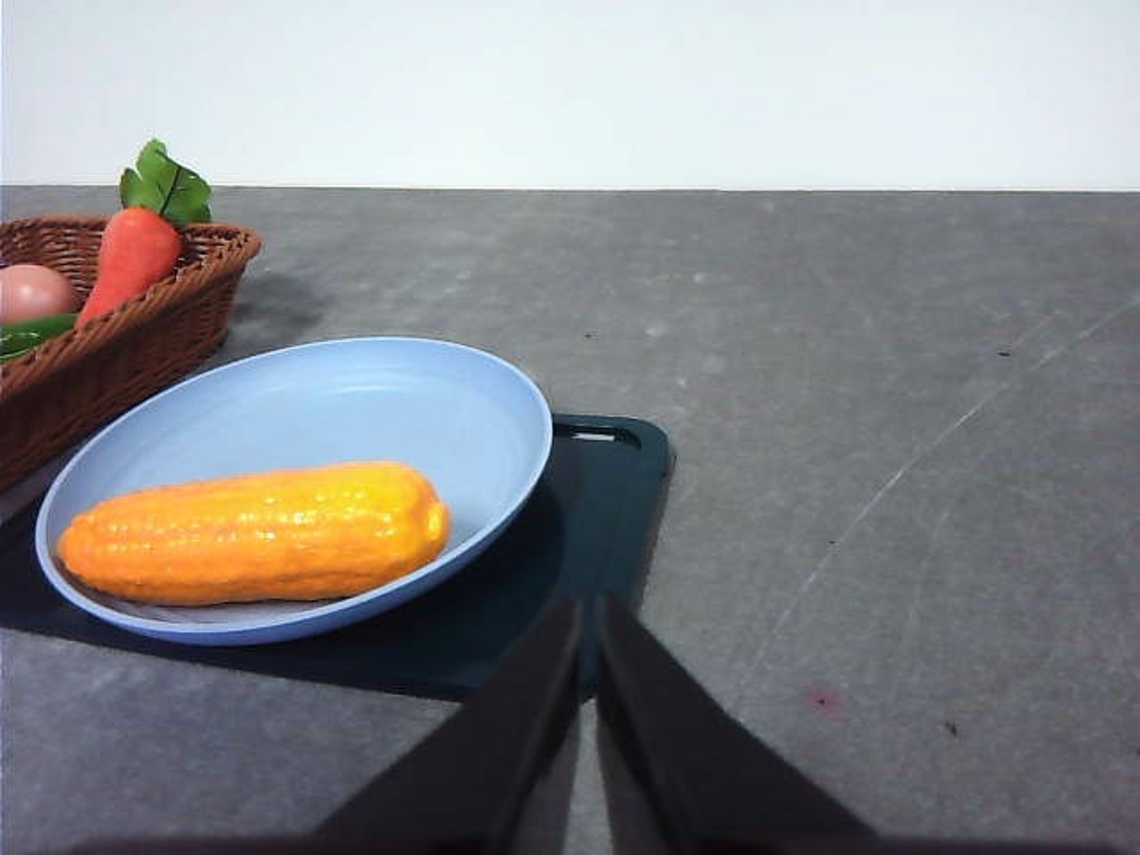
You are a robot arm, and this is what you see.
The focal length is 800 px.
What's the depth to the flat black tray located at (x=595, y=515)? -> About 0.33 meters
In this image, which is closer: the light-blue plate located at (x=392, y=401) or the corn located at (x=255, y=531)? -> The corn
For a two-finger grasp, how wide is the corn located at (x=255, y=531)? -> About 0.04 meters
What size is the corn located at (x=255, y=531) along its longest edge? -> About 0.14 meters
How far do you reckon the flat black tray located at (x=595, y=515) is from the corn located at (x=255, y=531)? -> About 0.13 meters
